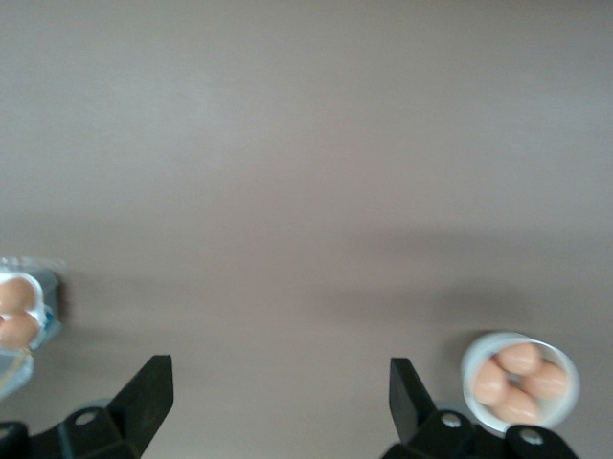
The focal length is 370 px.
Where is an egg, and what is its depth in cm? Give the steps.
Position in the image: (520, 359)
Endpoints: (500, 364), (539, 354)
Apparent span = sqrt((539 - 500)**2 + (364 - 354)**2) = 40 px
True span ~ 4.5 cm
Distance from the camera = focal length * true span / apparent span = 370 * 4.5 / 40 = 41.6 cm
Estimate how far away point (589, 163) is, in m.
0.415
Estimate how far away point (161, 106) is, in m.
0.429
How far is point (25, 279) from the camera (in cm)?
44.5
